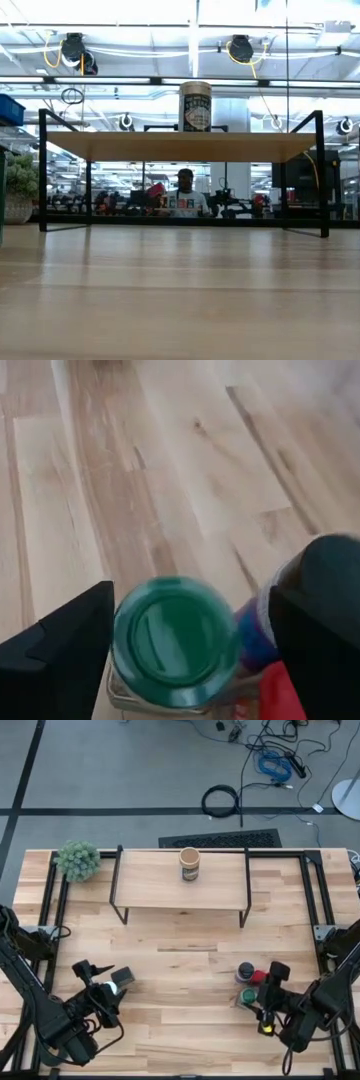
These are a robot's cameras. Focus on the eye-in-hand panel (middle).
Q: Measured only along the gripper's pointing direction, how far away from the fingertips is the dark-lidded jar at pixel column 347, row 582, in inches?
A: 0.6 in
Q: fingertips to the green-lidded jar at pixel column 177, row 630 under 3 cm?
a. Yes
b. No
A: a. Yes
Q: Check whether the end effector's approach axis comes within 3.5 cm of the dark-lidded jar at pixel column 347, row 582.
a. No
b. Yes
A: a. No
